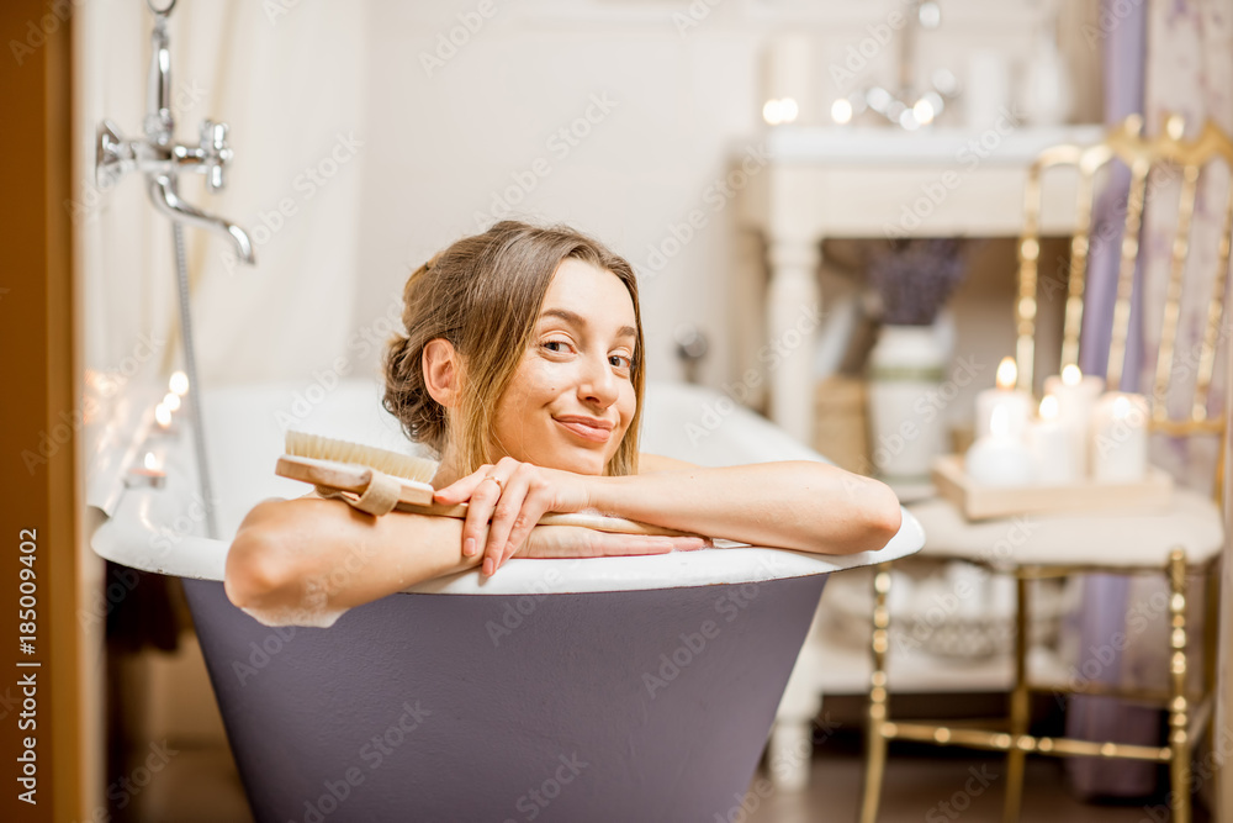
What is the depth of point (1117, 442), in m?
1.625
